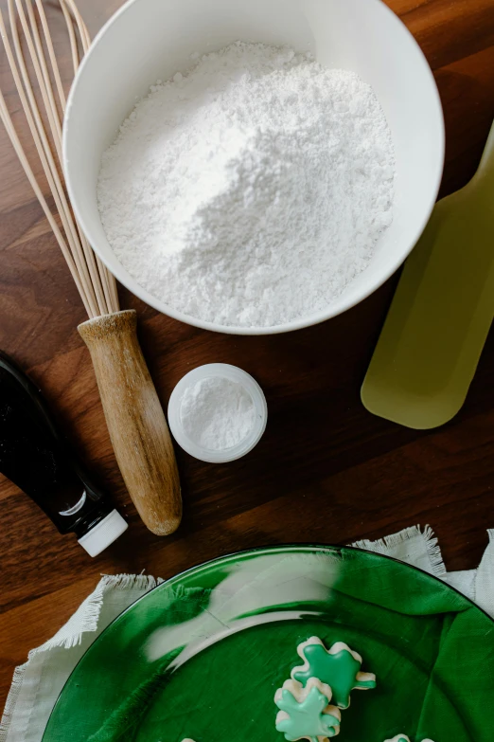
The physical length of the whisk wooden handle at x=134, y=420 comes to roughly 11 cm.
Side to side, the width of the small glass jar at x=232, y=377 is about 5 cm.
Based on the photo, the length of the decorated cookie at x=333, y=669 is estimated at 4 cm.
